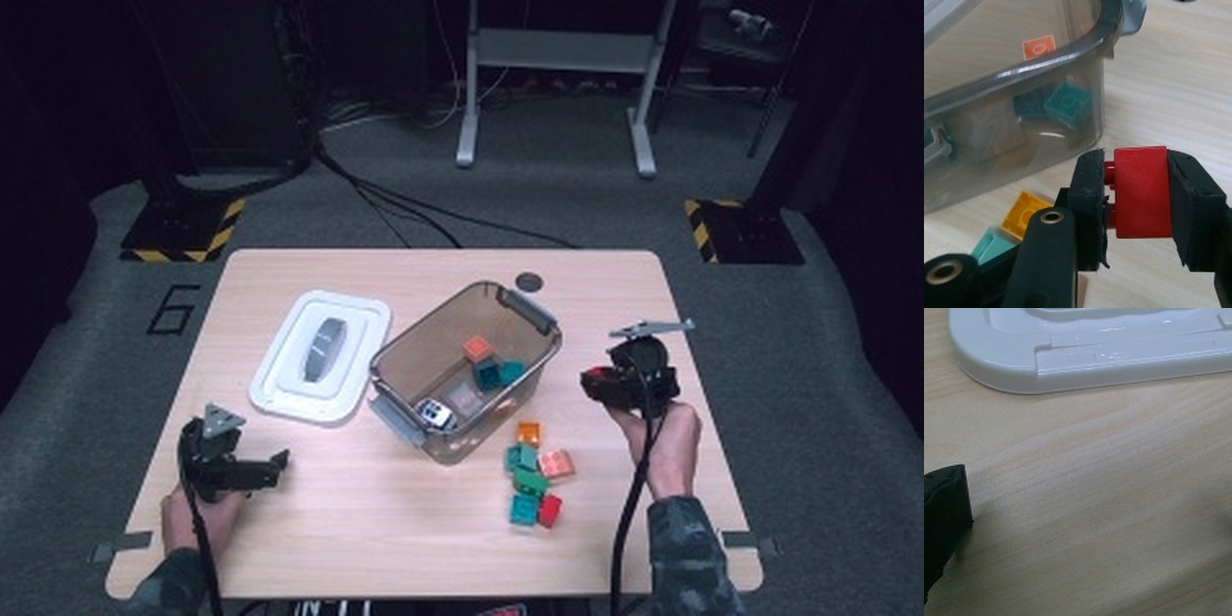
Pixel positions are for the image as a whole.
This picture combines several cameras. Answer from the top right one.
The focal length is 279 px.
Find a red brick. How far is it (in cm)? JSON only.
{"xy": [1141, 189], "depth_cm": 10.1}
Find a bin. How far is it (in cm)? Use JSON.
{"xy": [998, 80], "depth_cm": 12.3}
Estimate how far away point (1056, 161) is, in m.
0.242
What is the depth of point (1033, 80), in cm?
12.5
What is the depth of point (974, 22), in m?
0.334
